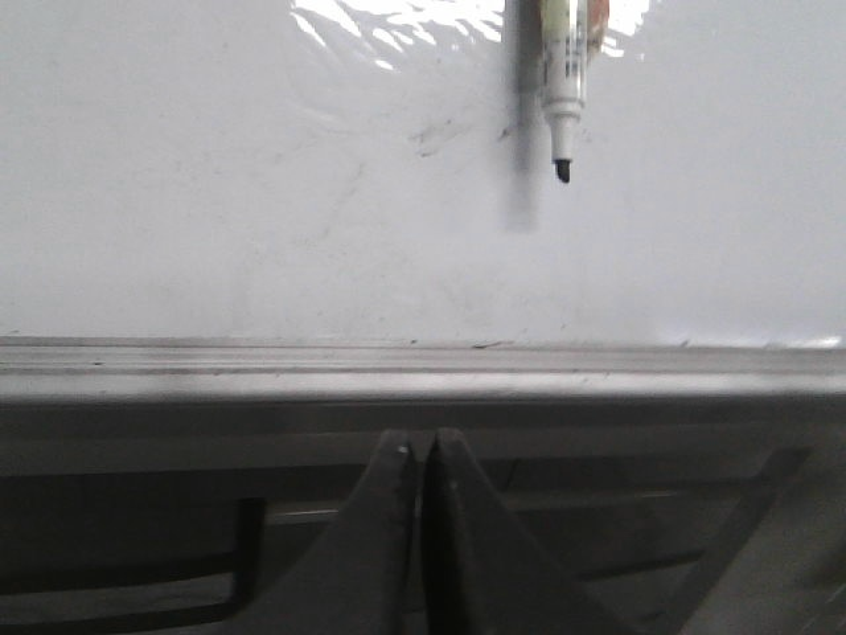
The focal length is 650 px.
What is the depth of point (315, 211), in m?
0.213
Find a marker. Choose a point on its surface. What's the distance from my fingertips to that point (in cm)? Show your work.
Where the fingertips would meet: pixel (421, 476), depth ~ 11.6 cm
Marker: pixel (574, 56), depth ~ 22.7 cm
Forward = object depth - fingertip depth = 22.7 - 11.6 = 11.1 cm
Right of the fingertips ~ 5.3 cm
Down from the fingertips ~ -11.4 cm
Distance = sqrt(forward**2 + right**2 + down**2) = sqrt(11.1**2 + 5.3**2 + (-11.4)**2) = 16.8 cm
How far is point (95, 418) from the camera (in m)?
0.191
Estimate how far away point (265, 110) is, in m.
0.211
